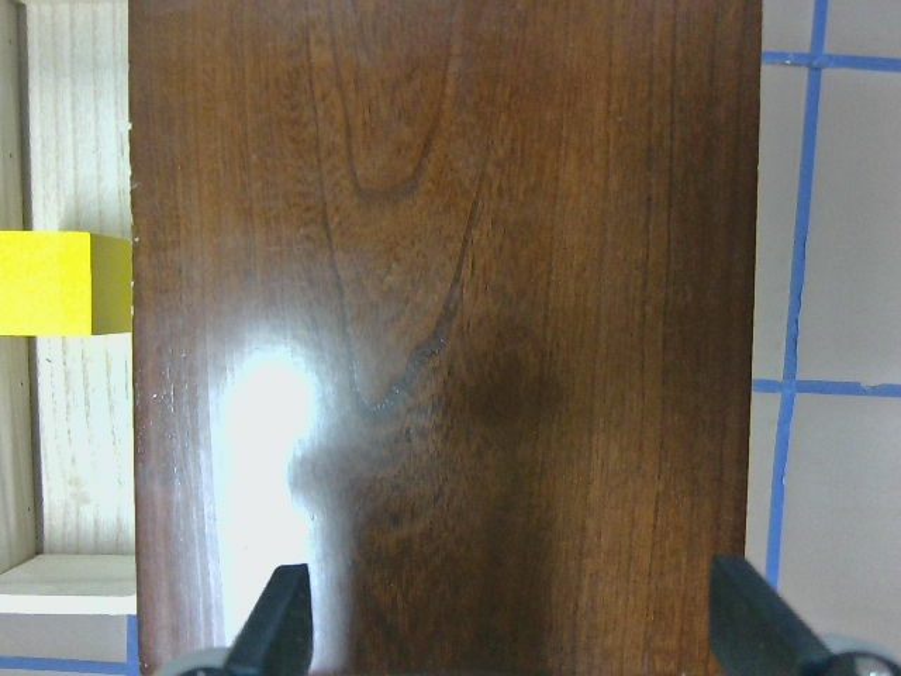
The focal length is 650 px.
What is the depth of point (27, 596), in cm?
33.5
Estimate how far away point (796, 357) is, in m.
0.488
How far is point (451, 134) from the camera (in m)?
0.269
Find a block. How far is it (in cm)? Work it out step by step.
Position in the image: (64, 280)
Endpoints: (65, 231), (65, 334)
Span in pixels = 334 - 231 = 103 px
True span ≈ 4.9 cm
Distance from the camera = focal length * true span / span in pixels = 650 * 4.9 / 103 = 30.9 cm
